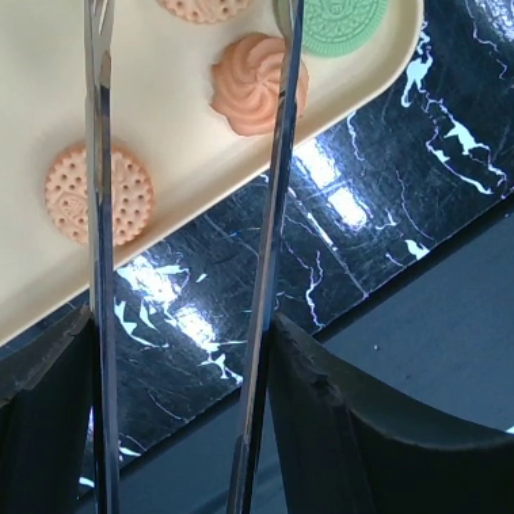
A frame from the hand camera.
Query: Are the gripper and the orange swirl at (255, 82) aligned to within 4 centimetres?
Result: yes
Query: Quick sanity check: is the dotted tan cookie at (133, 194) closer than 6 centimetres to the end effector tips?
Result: no
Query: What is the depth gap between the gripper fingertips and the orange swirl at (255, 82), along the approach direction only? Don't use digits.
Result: eleven centimetres
